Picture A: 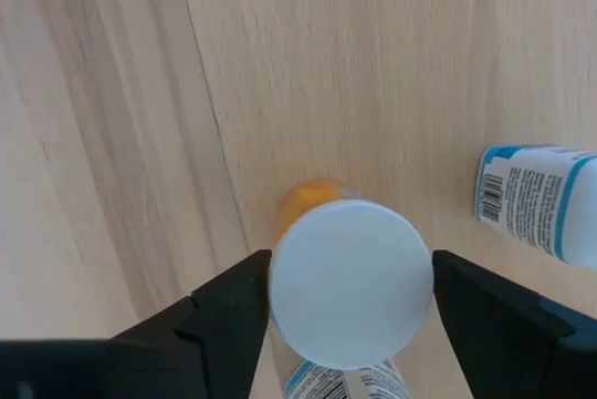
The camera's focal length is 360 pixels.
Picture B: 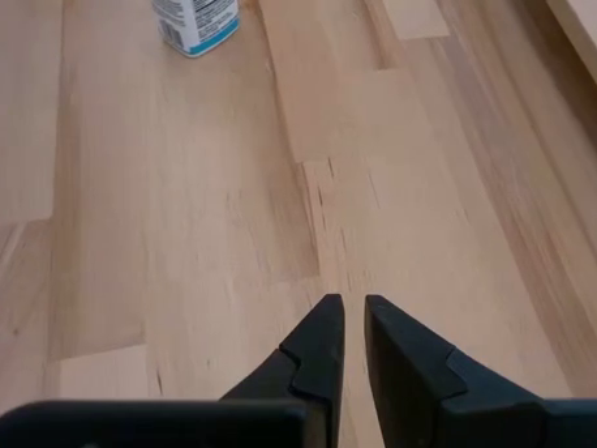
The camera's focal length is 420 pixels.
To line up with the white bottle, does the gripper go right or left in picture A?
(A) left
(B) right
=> (B) right
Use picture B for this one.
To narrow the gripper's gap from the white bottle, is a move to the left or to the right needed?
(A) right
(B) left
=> (B) left
